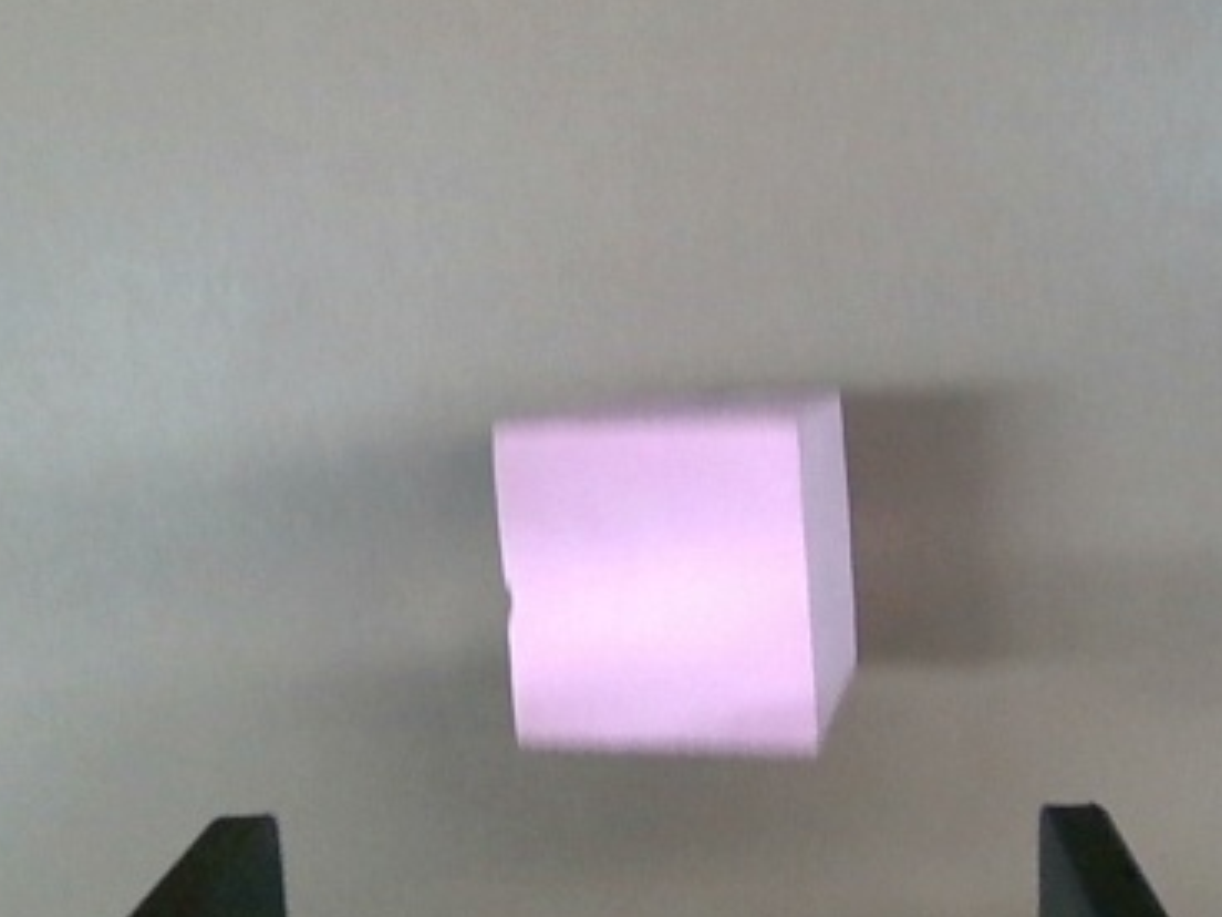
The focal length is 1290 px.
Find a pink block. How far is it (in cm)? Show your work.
Position in the image: (672, 543)
Opposite edges: (665, 409), (693, 750)
Size in pixels = √((693 − 665)² + (750 − 409)²) = 342 px
True size ≈ 6.4 cm
Depth = focal length × true size ÷ size in pixels = 1290 × 6.4 ÷ 342 = 24.1 cm
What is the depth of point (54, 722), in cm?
33.6
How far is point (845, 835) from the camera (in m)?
0.29
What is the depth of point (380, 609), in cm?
31.4
